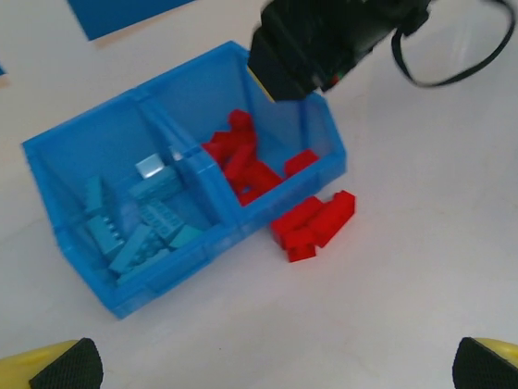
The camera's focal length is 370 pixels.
If the wrist camera were rolled a full turn about its viewing axis before the shot, which side of the small red lego near (301, 161) would the blue brick near (107, 238) appear on, left or right?
Left

Cropping away the half of the image with the blue brick near (107, 238), which half would be kept, right or left?
Right

